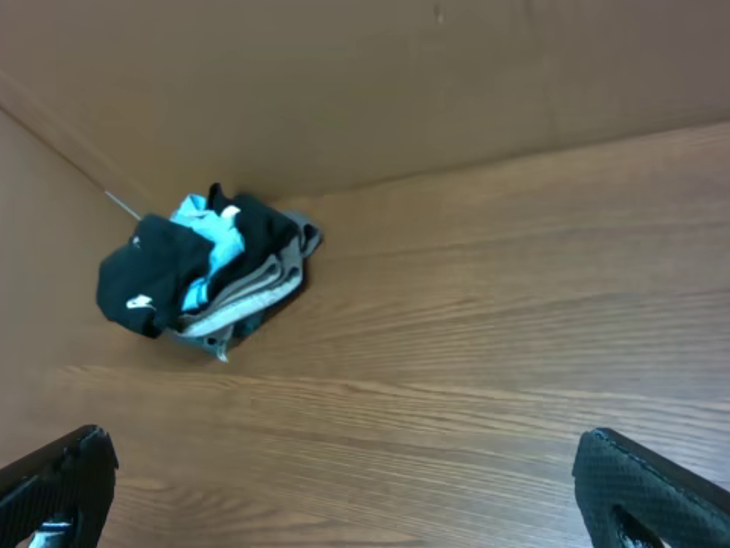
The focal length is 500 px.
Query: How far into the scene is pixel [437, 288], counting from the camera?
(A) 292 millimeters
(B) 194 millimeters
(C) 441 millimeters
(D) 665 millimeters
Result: D
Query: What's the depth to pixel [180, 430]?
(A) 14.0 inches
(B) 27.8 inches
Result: B
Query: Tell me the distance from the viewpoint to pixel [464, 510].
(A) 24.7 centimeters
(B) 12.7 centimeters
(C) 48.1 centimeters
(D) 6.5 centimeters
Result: C
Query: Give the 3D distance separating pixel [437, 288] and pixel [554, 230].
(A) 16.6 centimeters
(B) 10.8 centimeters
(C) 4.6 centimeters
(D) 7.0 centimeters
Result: A
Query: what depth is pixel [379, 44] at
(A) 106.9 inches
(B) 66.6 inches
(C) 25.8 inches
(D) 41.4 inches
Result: C
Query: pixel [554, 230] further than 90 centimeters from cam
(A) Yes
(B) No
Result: B
